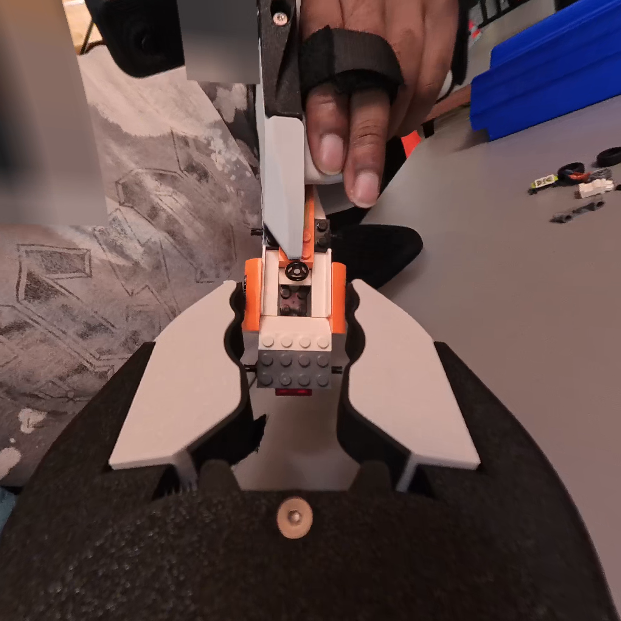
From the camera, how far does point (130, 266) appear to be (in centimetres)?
24.8

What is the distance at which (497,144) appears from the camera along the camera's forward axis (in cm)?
48.9

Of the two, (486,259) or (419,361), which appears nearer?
(419,361)

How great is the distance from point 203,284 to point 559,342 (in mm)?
282

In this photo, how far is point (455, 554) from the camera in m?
0.048

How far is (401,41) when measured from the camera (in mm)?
133

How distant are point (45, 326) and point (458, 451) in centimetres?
27.1

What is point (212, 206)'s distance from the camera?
300 mm

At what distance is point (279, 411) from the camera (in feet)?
0.916

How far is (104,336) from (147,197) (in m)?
0.125

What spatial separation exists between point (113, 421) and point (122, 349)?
0.690 feet

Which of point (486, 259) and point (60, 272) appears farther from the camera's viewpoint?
point (486, 259)

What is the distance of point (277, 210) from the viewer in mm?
128

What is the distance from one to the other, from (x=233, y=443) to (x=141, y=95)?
33.6 centimetres

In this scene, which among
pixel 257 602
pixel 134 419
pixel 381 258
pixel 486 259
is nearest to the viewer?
pixel 257 602

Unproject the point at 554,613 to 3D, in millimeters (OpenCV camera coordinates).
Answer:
(32, 40, 43)

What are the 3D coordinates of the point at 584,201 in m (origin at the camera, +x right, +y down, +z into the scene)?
(0.253, -0.103, 0.296)

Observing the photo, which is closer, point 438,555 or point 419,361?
point 438,555

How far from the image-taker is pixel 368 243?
401 mm

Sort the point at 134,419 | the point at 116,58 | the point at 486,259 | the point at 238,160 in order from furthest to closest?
the point at 238,160 > the point at 486,259 > the point at 116,58 > the point at 134,419

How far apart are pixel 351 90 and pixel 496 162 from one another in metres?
0.421

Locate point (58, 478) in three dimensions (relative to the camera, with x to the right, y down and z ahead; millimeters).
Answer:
(-48, 32, 57)

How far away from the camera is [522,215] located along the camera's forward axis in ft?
1.061
